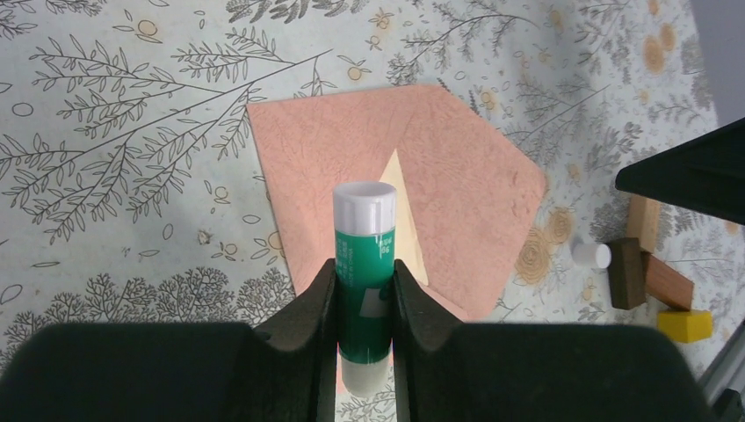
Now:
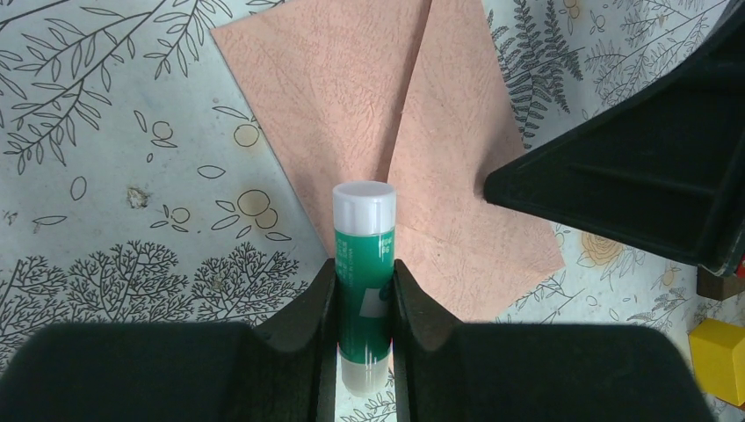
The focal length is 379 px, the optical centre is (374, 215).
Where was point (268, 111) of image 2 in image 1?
[288, 178]
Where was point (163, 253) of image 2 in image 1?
[219, 275]
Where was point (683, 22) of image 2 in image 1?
[568, 108]
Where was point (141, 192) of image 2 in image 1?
[206, 233]
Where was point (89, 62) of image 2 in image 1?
[179, 152]
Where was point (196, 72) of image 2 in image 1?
[243, 155]
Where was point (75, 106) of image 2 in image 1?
[169, 179]
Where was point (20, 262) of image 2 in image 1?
[129, 281]
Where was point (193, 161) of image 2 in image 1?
[240, 212]
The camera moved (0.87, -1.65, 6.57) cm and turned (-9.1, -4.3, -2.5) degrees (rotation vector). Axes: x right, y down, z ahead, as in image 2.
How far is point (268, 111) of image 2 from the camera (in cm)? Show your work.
In image 1: (288, 178)
Lens distortion: small
Without the rotation = (288, 178) rotated by (9.1, 4.3, 2.5) degrees = (318, 114)
Disparity in x = 318 - 268 = 50 px
Pixels from centre = 318 - 374 = -56 px
Depth = (focal length * move right - pixels from centre * move ahead) / disparity = (379 * 0.87 - (-56) * 6.57) / 50 = (329.73 - (-367.92)) / 50 = 697.65 / 50 = 14.0 cm
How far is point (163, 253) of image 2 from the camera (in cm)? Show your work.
In image 1: (219, 275)
Lens distortion: small
Without the rotation = (219, 275) rotated by (9.1, 4.3, 2.5) degrees = (252, 208)
Disparity in x = 252 - 163 = 89 px
Pixels from centre = 252 - 374 = -122 px
Depth = (focal length * move right - pixels from centre * move ahead) / disparity = (379 * 0.87 - (-122) * 6.57) / 89 = (329.73 - (-801.54)) / 89 = 1131.27 / 89 = 12.7 cm
